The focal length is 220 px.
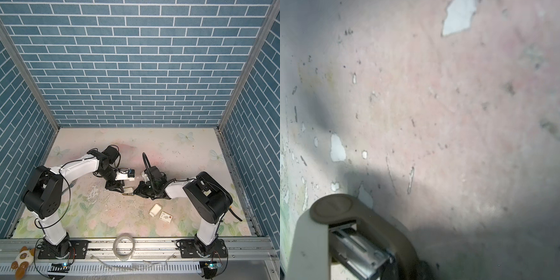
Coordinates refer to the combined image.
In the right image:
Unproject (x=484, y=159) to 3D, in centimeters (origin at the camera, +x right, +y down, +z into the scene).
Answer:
(1.9, 0.6, 6.7)

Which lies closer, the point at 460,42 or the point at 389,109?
the point at 460,42

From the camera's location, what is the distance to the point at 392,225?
0.104 meters

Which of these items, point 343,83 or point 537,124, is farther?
point 343,83

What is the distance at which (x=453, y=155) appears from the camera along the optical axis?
0.075m

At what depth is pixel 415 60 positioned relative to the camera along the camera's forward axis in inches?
3.11

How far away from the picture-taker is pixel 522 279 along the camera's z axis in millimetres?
65

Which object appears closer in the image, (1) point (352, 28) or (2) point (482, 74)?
(2) point (482, 74)

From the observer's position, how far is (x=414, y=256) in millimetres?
94

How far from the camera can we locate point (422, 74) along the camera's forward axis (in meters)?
0.078

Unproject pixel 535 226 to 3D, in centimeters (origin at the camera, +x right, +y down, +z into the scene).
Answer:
(3.1, 2.2, 6.0)

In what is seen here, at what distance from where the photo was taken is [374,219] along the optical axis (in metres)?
0.105

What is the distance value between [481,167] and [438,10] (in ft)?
0.157

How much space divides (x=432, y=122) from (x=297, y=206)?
7.99 inches

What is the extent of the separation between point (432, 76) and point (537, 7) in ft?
0.107

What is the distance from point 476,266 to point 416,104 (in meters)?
0.057

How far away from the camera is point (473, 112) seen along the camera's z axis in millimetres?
67
